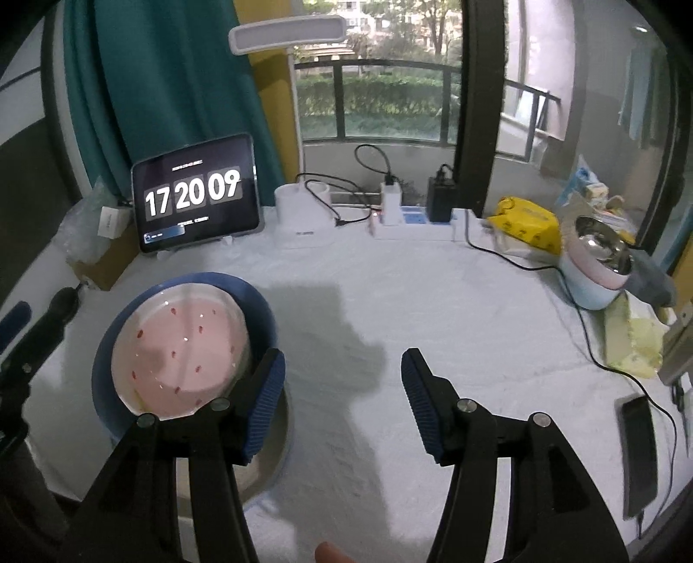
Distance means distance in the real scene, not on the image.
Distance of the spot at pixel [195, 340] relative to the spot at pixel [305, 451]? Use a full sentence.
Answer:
As the crow flies, the spot at pixel [305, 451] to the spot at pixel [195, 340] is 0.138 m.
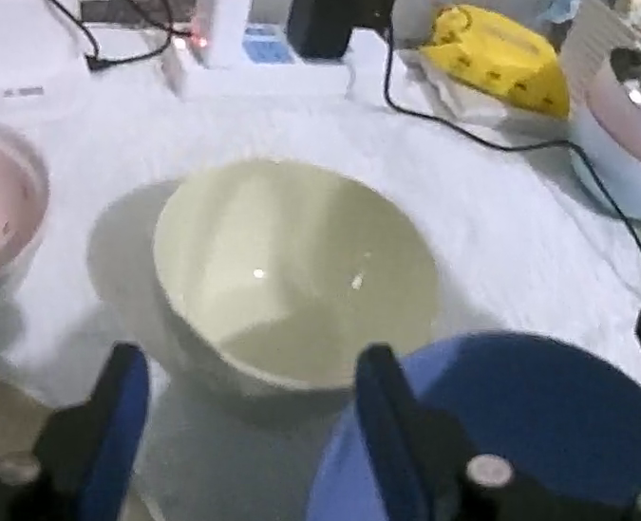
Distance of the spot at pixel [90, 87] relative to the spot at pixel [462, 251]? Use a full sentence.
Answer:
As the crow flies, the spot at pixel [462, 251] to the spot at pixel [90, 87] is 0.272 m.
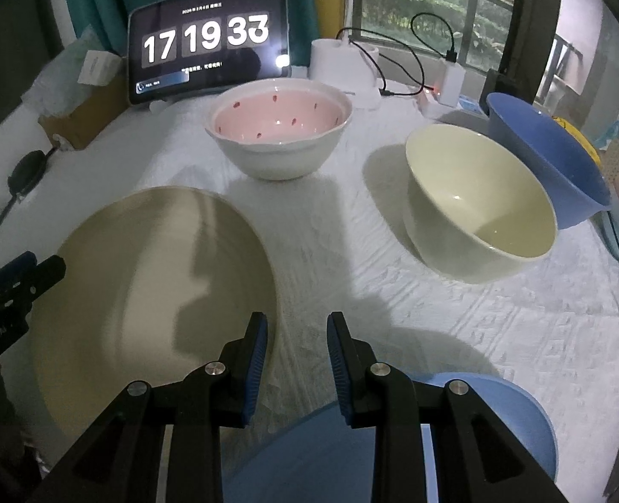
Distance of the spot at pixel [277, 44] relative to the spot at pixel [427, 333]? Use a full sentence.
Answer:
As the crow flies, the spot at pixel [427, 333] to the spot at pixel [277, 44] is 0.370 m.
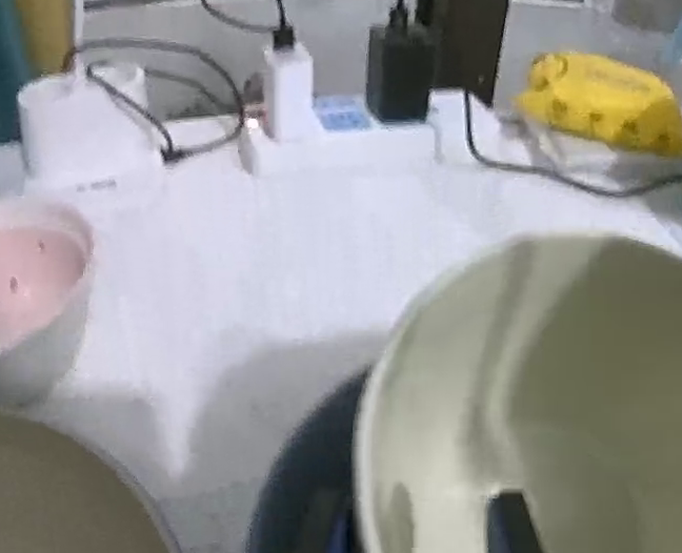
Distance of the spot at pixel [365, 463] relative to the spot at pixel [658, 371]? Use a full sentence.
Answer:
As the crow flies, the spot at pixel [658, 371] to the spot at pixel [365, 463] is 0.096 m.
